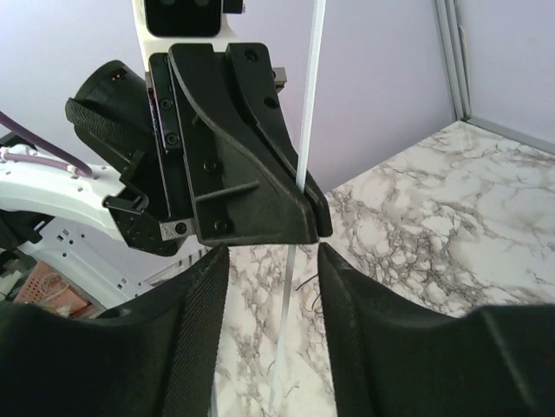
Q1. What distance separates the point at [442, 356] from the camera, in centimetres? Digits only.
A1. 4.6

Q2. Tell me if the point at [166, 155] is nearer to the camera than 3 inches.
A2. no

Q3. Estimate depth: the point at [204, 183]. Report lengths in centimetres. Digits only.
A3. 16.5

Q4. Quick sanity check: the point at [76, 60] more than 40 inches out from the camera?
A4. no

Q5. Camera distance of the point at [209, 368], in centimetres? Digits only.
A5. 10.9

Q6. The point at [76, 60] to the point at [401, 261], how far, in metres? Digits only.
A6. 0.662

